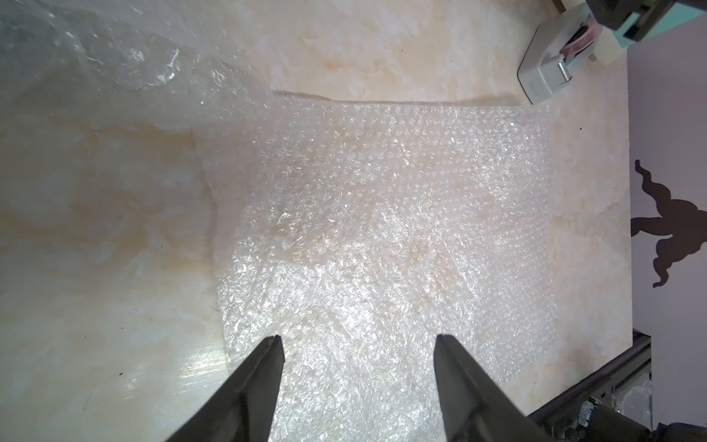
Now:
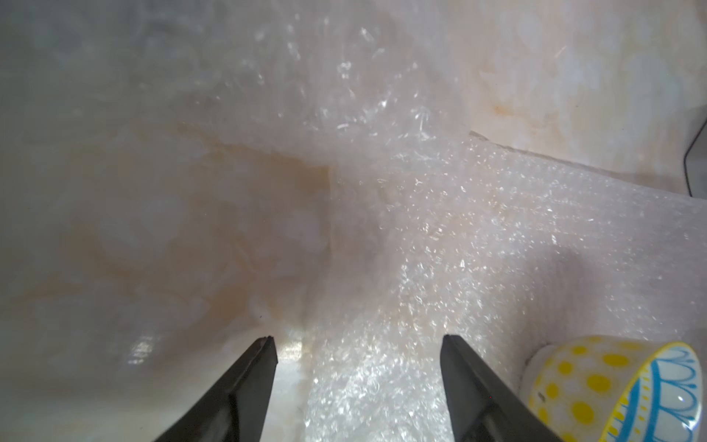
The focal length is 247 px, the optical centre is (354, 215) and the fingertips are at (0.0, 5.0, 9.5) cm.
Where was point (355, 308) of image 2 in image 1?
[241, 233]
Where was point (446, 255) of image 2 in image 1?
[311, 189]
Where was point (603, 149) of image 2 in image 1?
[436, 79]
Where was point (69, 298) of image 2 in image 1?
out of view
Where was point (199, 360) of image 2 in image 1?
[119, 283]
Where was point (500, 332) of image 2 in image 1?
[375, 237]
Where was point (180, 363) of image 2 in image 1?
[103, 288]
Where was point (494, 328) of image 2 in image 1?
[369, 236]
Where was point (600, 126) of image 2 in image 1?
[426, 65]
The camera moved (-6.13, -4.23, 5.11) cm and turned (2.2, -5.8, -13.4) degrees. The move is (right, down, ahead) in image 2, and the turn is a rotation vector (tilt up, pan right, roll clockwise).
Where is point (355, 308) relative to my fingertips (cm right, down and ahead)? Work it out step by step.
In image 1: (241, 233)
Lens distortion: small
With the camera's turn undone = (241, 233) rotated by (-2.2, 5.8, 13.4) degrees = (268, 219)
Parallax in y = 219 - 308 = -89 px
Pixels from centre = 219 - 215 = 4 px
Depth = (focal length · move down - pixels from centre · move ahead) / parallax = (247 · (-4.23) - 4 · 5.11) / (-89) = (-1044.81 - 20.44) / (-89) = -1065.25 / (-89) = 12.0 cm
Right of the camera ≈ 0.0 cm
Down from the camera ≈ 4.2 cm
From the fingertips = (right, down, depth) - fingertips = (0.0, 4.2, 12.0) - (0.0, 5.0, 9.5) = (0.0, -0.8, 2.5) cm
Between the fingers? no
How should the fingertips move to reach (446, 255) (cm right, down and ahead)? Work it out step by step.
In image 1: (311, 189)
Lens distortion: small
With the camera's turn undone = (311, 189) rotated by (-2.2, 5.8, 13.4) degrees = (342, 192)
Parallax in x = 342 - 446 = -104 px
Pixels from centre = 342 - 354 = -12 px
Depth = (focal length · move right - pixels from centre · move ahead) / parallax = (247 · (-6.13) - (-12) · 5.11) / (-104) = (-1514.11 - (-61.32)) / (-104) = -1452.79 / (-104) = 14.0 cm
Right of the camera ≈ 5.1 cm
Down from the camera ≈ 2.1 cm
From the fingertips = (right, down, depth) - fingertips = (5.1, 2.1, 14.0) - (0.0, 5.0, 9.5) = (5.1, -2.9, 4.5) cm
Between the fingers? no
